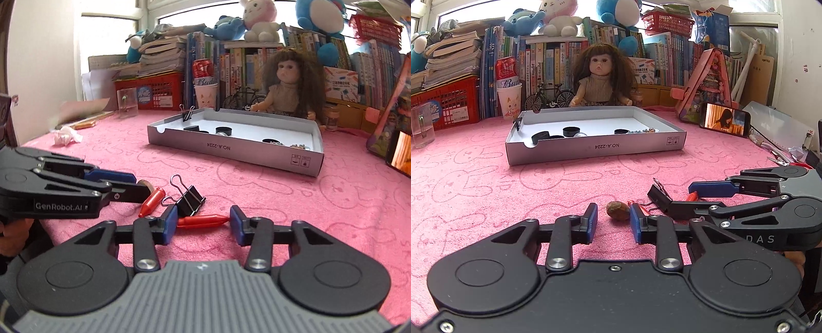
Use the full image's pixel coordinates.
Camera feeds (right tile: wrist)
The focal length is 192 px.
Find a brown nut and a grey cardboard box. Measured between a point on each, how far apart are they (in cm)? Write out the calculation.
Brown nut: at (618, 210), depth ≈ 17.1 cm
Grey cardboard box: at (595, 150), depth ≈ 28.6 cm
Offset in the image plane ≈ 6.8 cm
Depth offset = 28.6 − 17.1 = 11.5 cm
Straight-line distance = √(offset in the image plane² + depth offset²) = √(6.8² + 11.5²) = 13.4 cm
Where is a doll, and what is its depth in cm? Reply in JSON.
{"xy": [600, 77], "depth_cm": 52.3}
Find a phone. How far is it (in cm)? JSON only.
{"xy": [724, 121], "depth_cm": 49.2}
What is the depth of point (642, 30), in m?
0.70
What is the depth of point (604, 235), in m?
0.16
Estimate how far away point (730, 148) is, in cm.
38.6
